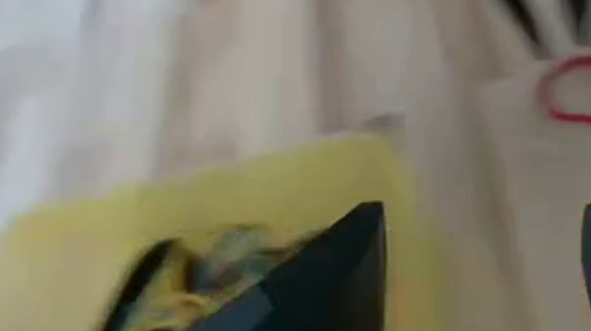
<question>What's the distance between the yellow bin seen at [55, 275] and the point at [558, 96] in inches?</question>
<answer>9.6 inches</answer>
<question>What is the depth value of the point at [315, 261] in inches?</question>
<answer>3.3 inches</answer>
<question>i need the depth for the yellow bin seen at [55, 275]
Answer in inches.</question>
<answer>12.6 inches</answer>
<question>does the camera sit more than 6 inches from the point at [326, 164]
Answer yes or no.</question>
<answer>Yes</answer>
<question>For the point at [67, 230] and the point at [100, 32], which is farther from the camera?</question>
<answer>The point at [100, 32]</answer>
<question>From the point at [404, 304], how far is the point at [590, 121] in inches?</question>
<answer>4.4 inches</answer>
